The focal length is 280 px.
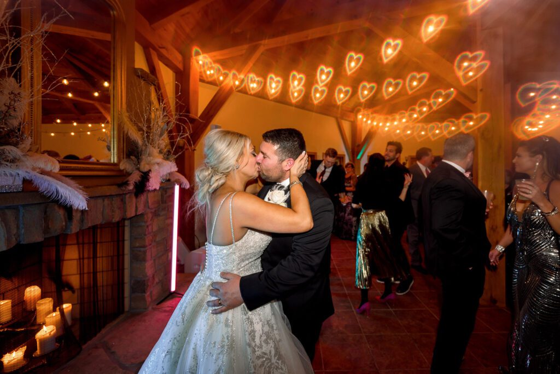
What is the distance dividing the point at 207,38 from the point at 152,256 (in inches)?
149

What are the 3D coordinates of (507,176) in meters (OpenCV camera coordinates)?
(3.39, -0.15, 4.16)

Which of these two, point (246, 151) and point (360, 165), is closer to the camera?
point (246, 151)

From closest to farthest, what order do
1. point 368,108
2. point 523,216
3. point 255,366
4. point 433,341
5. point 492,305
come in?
point 255,366 → point 523,216 → point 433,341 → point 492,305 → point 368,108

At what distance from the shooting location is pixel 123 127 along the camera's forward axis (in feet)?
8.84

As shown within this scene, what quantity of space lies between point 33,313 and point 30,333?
0.14 meters

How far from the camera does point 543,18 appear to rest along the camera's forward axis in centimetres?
425

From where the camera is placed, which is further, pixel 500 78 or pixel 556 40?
pixel 556 40

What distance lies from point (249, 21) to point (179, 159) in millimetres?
2935

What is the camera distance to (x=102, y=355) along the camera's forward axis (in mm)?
2297

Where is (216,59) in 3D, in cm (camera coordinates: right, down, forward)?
(-121, -242, 531)

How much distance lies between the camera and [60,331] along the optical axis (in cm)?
231

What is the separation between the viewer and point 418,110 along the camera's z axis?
10.9 metres

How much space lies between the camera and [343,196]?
550 centimetres

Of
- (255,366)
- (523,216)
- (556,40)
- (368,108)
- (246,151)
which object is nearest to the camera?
(255,366)

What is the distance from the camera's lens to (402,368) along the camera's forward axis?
2.24 meters

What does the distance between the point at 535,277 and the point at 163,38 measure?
4939 mm

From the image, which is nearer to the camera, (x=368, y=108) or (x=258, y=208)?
(x=258, y=208)

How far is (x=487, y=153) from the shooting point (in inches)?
130

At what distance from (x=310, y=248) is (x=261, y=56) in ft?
21.3

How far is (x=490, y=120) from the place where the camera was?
330 cm

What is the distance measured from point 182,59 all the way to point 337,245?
4.60 metres

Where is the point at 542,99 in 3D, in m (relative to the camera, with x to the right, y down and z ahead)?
(5.88, -1.96, 6.26)
